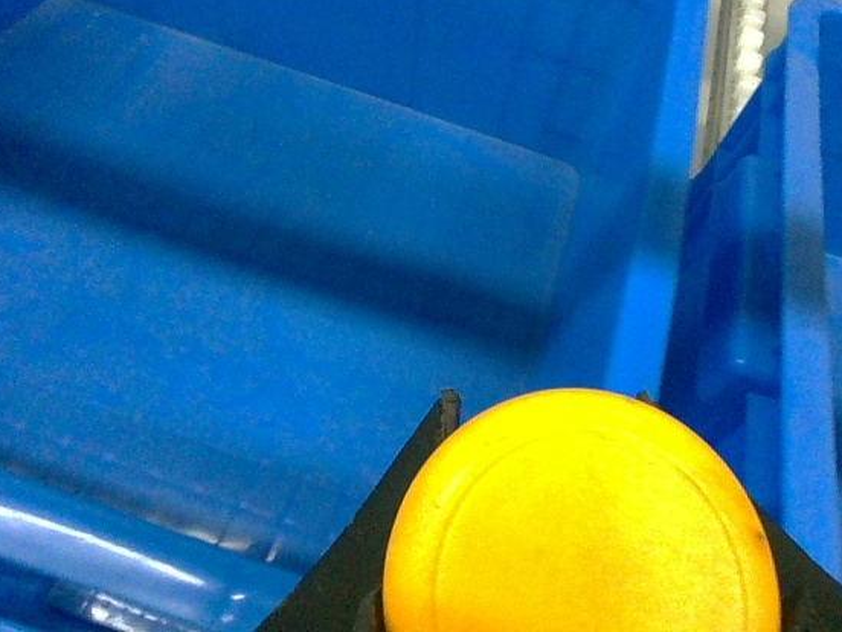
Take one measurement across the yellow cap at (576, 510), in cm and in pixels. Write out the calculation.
Actual size ≈ 3.9 cm
Edge pixels: (400, 510), (754, 510)
Size in pixels = 754 - 400 = 354 px
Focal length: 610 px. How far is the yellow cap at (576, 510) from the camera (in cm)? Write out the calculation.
Depth = focal length · actual size / size in pixels = 610 · 3.9 / 354 = 6.7 cm
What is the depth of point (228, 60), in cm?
42.1
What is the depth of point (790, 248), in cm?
20.8
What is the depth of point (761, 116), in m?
0.283
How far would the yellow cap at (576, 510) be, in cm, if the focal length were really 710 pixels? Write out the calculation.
Depth = focal length · actual size / size in pixels = 710 · 3.9 / 354 = 7.8 cm
